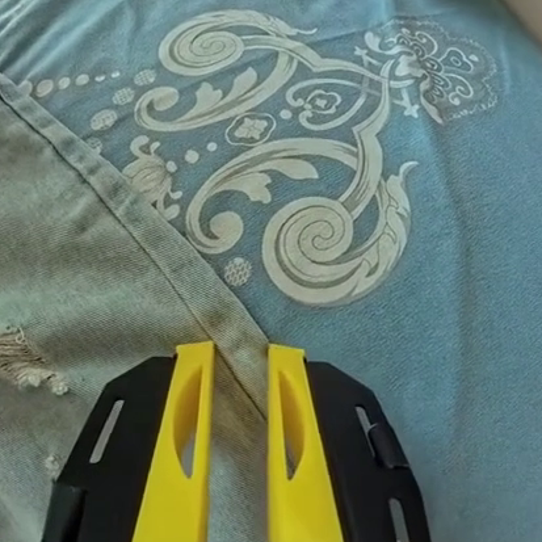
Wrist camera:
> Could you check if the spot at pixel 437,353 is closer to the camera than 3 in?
no
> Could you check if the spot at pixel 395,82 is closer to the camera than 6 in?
no
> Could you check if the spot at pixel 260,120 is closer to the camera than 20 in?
yes
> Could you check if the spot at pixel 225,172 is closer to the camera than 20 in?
yes
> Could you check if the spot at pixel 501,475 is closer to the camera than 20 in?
yes
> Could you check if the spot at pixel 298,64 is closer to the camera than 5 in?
no
